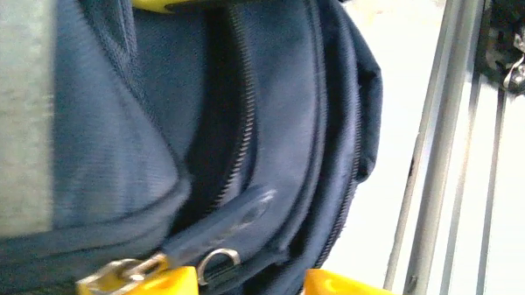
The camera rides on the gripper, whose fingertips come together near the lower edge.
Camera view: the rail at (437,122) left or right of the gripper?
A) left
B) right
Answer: B) right
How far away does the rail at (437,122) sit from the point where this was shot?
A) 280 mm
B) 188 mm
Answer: A) 280 mm
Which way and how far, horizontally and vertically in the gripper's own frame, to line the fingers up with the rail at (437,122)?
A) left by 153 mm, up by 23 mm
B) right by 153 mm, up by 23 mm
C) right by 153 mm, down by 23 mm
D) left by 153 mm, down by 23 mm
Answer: C) right by 153 mm, down by 23 mm
